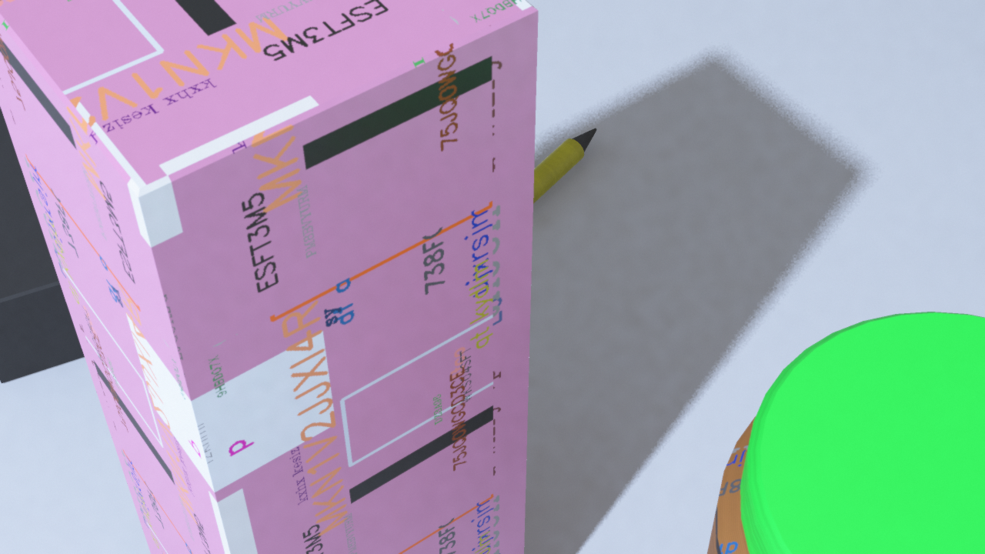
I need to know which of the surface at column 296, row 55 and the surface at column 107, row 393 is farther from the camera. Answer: the surface at column 107, row 393
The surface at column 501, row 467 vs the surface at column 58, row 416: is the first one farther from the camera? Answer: no
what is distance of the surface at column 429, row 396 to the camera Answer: 12.0 inches
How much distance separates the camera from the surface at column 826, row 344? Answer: 11.0 inches
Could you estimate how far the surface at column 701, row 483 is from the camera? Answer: 17.3 inches
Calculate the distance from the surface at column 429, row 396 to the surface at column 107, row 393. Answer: 3.2 inches
